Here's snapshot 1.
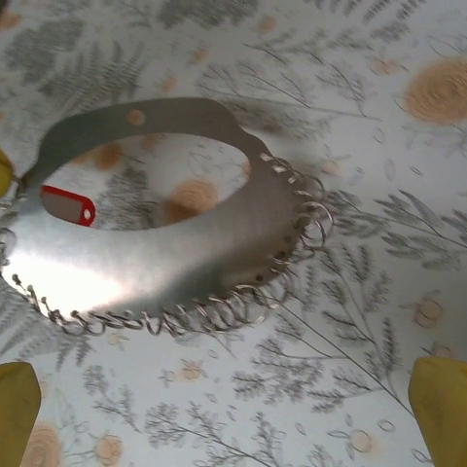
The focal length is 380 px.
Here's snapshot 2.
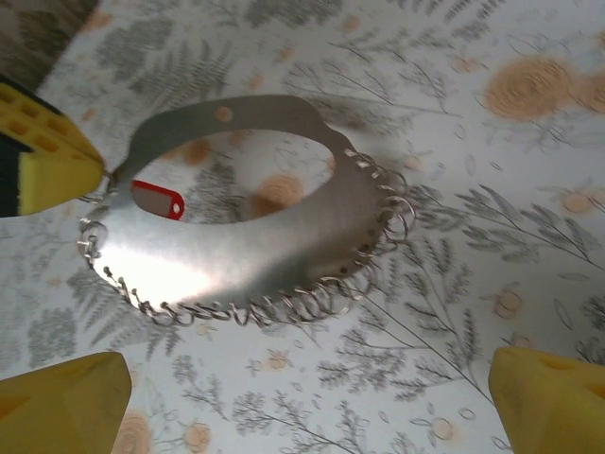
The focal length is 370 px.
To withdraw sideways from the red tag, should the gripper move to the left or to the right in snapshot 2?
Right
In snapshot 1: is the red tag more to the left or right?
Left
